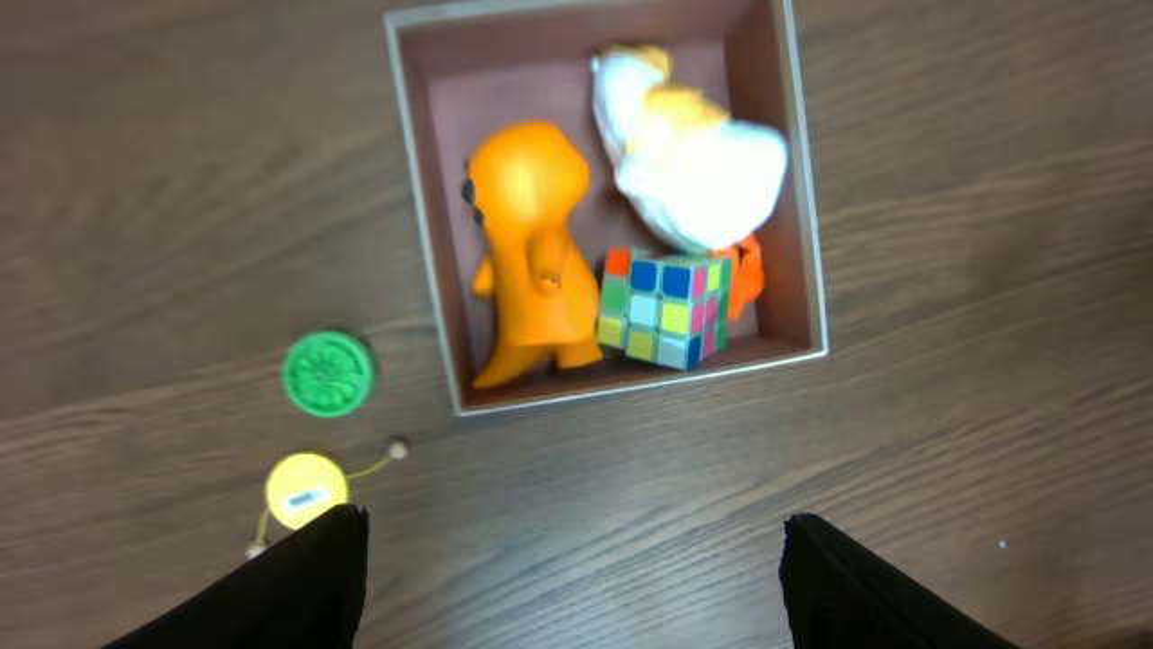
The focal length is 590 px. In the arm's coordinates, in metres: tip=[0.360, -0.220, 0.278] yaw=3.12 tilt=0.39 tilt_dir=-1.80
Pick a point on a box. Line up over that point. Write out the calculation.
Box: pixel (490, 56)
Going straight down, the gripper lands at: (543, 354)
Gap right in the image: about -0.032 m
Gap up in the image: about 0.167 m
Image right, in the arm's axes = (cos(yaw), sin(yaw)) = (cos(3.12), sin(3.12)) = (-1.000, 0.022)
Image up, in the arm's axes = (-sin(yaw), cos(yaw)) = (-0.022, -1.000)
Move = gap right * image right + gap up * image up = -0.032 * (-1.000, 0.022) + 0.167 * (-0.022, -1.000) = (0.028, -0.168) m
Goal = tip + move = (0.360, -0.220) + (0.028, -0.168) = (0.388, -0.388) m
Distance to move = sqrt(0.028^2 + (-0.168)^2) = 0.170 m
Lined up before the move (within 0.02 m)? 0.170 >= 0.02, so no
